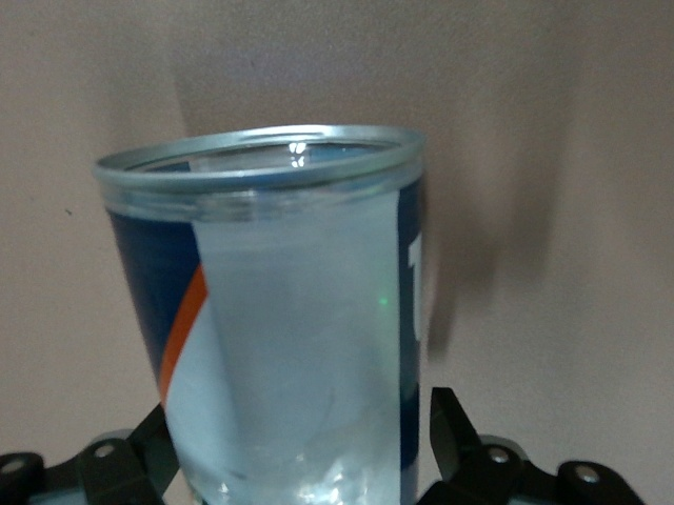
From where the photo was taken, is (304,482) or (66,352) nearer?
(304,482)

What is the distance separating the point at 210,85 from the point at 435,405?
13.0 cm

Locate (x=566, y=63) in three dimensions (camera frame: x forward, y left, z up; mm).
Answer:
(121, -67, 58)

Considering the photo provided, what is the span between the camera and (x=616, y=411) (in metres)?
0.17

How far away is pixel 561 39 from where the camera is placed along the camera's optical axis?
0.12m

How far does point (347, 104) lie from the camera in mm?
127

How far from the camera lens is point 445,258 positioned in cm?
14.6

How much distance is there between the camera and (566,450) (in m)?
0.18

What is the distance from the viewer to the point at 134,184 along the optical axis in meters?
0.08

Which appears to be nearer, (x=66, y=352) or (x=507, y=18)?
(x=507, y=18)

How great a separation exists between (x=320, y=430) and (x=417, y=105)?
9.8 cm

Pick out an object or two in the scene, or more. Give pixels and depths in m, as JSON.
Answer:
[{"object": "can", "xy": [306, 315], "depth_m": 0.087}]

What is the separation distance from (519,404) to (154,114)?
0.583ft

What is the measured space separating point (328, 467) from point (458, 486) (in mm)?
32

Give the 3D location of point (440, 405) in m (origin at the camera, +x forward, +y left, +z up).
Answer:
(0.137, -0.034, -0.050)

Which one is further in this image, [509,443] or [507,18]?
[509,443]

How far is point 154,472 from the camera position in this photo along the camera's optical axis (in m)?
0.12

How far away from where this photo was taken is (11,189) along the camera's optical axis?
140 millimetres
